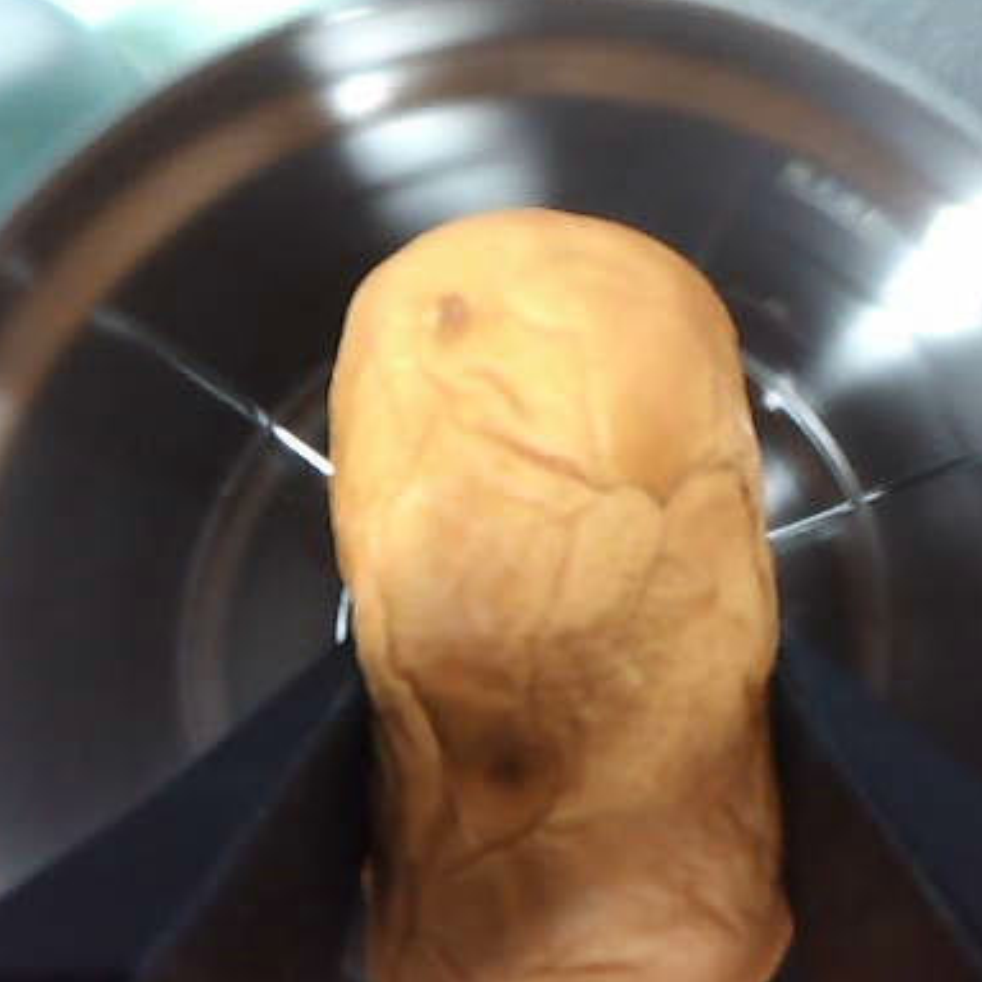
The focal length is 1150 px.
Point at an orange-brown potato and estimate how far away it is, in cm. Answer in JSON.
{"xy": [558, 602], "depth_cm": 10.4}
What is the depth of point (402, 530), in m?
0.107
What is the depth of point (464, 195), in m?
0.158
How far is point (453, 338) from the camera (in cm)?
11.3
